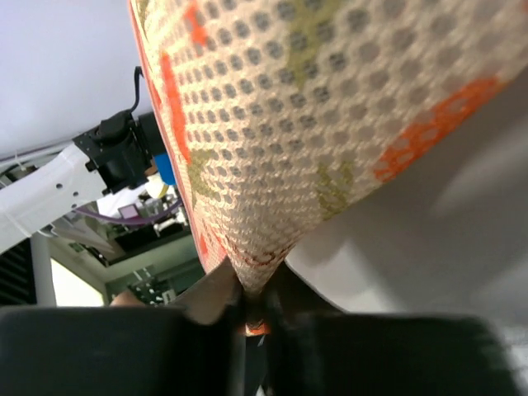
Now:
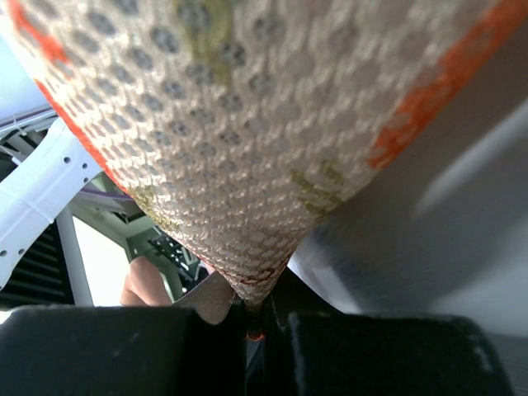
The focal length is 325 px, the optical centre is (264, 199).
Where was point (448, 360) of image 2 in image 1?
on the gripper
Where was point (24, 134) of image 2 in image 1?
[22, 168]
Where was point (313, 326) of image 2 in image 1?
on the gripper
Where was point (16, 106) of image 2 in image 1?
[19, 142]
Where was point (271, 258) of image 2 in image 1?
on the gripper
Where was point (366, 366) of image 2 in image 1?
on the gripper
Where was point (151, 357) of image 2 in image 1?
on the gripper
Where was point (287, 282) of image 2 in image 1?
on the gripper
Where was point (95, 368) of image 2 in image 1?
on the gripper
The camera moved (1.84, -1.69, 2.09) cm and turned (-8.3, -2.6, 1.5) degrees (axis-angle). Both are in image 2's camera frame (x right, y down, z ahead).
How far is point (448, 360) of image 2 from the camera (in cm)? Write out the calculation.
Same point in image 1: it moves with the camera, so can't triangulate
Estimated depth ≈ 3.1 cm
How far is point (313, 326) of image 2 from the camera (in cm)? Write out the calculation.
Same point in image 1: it moves with the camera, so can't triangulate
Estimated depth ≈ 3.3 cm
